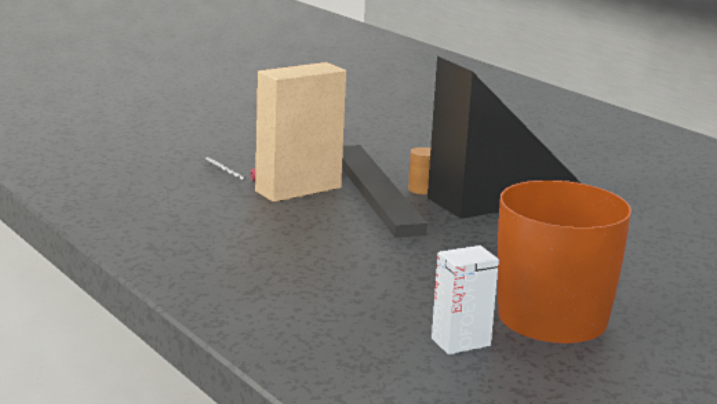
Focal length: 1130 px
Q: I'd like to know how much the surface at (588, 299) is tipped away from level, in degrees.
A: Approximately 85 degrees.
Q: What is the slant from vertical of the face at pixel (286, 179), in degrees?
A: Approximately 0 degrees.
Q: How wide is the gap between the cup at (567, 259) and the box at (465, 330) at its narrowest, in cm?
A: Approximately 1.7 centimetres.
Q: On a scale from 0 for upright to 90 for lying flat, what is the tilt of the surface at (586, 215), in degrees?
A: Approximately 2 degrees.
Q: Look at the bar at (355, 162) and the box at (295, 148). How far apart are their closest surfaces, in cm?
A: Approximately 1.2 centimetres.
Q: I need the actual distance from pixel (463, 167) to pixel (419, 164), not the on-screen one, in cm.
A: Approximately 5.6 centimetres.
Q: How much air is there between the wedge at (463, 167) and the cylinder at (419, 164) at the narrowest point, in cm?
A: Approximately 0.7 centimetres.
